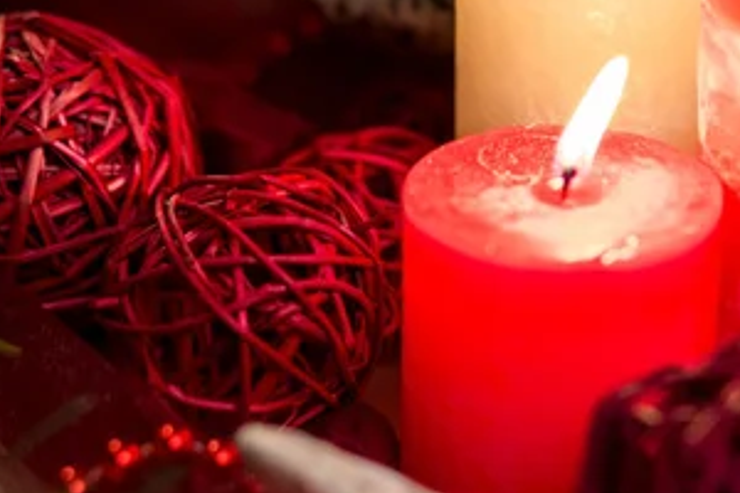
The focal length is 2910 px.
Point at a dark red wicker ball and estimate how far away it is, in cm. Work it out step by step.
Pixel: (252, 297)
Edges: (107, 289), (398, 304)
Size in pixels = √((398 - 107)² + (304 - 289)²) = 291 px
Physical size ≈ 6.6 cm
Depth = focal length × physical size / size in pixels = 2910 × 6.6 / 291 = 66.0 cm
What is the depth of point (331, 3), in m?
0.800
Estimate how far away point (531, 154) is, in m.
0.665
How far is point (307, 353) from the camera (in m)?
0.666
